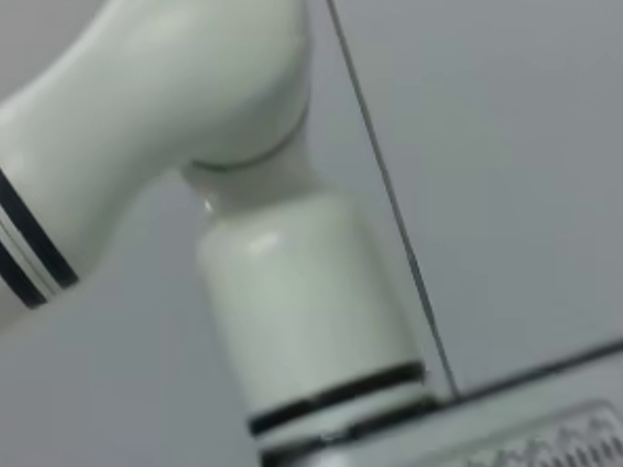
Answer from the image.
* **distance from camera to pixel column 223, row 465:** 81cm
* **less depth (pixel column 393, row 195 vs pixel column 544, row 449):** Pixel column 544, row 449
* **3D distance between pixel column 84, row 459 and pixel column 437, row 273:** 25cm
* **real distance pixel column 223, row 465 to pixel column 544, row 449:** 46cm
